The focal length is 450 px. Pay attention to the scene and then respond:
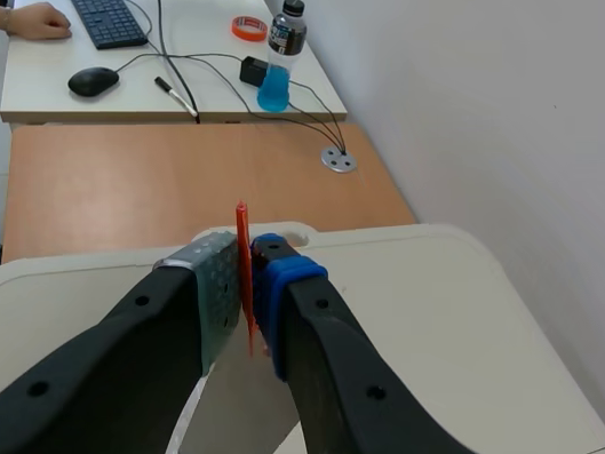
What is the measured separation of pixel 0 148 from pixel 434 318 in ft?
5.542

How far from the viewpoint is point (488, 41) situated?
2.186 feet

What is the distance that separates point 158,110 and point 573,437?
825mm

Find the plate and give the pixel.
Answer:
(236, 427)

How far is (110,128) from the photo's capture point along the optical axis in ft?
2.707

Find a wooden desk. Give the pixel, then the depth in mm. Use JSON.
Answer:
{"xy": [144, 185], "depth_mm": 756}

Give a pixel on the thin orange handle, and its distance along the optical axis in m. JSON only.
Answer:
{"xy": [243, 262], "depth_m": 0.124}

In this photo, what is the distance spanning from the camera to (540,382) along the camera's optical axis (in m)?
0.437

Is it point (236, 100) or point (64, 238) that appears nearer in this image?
point (64, 238)

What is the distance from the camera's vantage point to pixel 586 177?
0.557 meters

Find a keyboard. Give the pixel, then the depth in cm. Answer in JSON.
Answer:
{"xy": [98, 7], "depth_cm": 103.8}

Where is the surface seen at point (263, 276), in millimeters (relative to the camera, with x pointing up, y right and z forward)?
(-12, -10, 110)

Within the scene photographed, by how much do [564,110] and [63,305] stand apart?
1.995ft

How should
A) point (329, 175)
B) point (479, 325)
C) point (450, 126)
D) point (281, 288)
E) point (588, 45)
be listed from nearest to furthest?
point (281, 288), point (479, 325), point (588, 45), point (450, 126), point (329, 175)

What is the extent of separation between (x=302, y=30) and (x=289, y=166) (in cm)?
25.1

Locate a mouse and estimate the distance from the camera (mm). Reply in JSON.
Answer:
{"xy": [94, 80], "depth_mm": 852}

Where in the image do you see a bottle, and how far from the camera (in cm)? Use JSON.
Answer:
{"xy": [279, 55], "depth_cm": 89.2}

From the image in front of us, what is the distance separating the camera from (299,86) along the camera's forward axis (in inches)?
41.10

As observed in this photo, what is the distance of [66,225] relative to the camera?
670 millimetres

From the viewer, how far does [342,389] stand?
0.216 ft

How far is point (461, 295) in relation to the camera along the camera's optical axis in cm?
48.5

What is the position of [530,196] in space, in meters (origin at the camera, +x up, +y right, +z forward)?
(0.043, 0.318, 0.634)

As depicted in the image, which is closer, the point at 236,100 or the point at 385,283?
the point at 385,283
